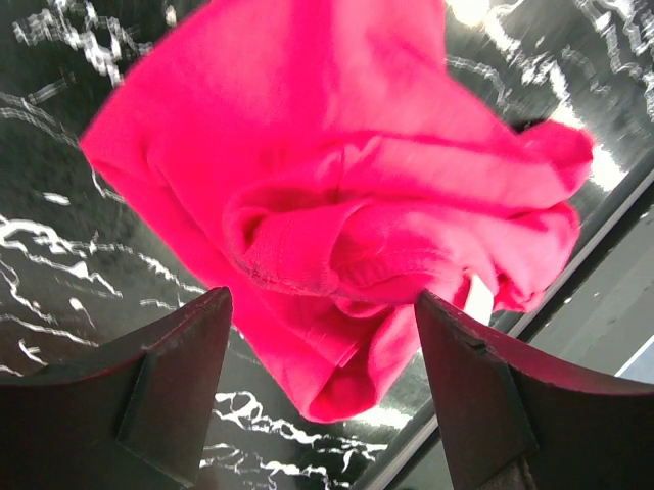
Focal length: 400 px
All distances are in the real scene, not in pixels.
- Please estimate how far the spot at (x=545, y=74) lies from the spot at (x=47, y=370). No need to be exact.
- Roughly 276mm.
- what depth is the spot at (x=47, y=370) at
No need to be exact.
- Roughly 74mm.
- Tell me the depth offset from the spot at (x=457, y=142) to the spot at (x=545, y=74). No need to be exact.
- Roughly 43mm.
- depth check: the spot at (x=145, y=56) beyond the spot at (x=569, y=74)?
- No.
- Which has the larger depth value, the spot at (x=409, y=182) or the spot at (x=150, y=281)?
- The spot at (x=150, y=281).
